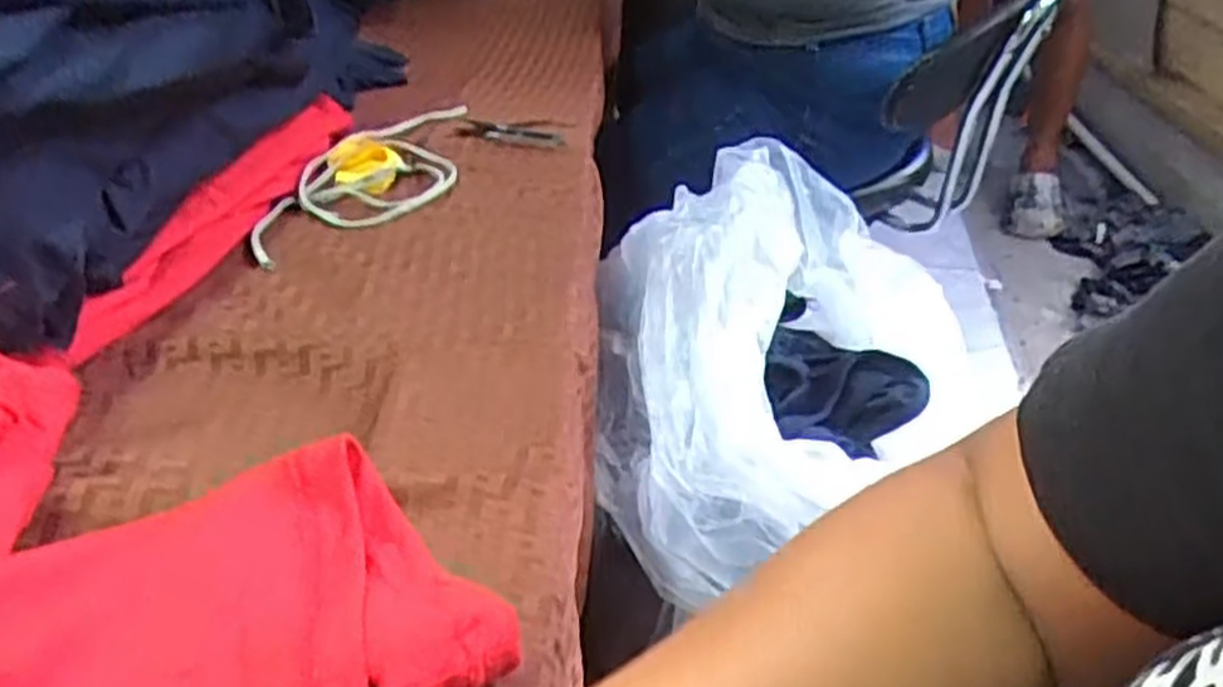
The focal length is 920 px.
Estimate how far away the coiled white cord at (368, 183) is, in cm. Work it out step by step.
Opposite edges: (248, 246), (455, 164)
True span ≈ 17.6 cm
Span in pixels = √((455 − 248)² + (246 − 164)²) = 223 px
Distance from the camera = focal length × true span ÷ span in pixels = 920 × 17.6 ÷ 223 = 72.6 cm
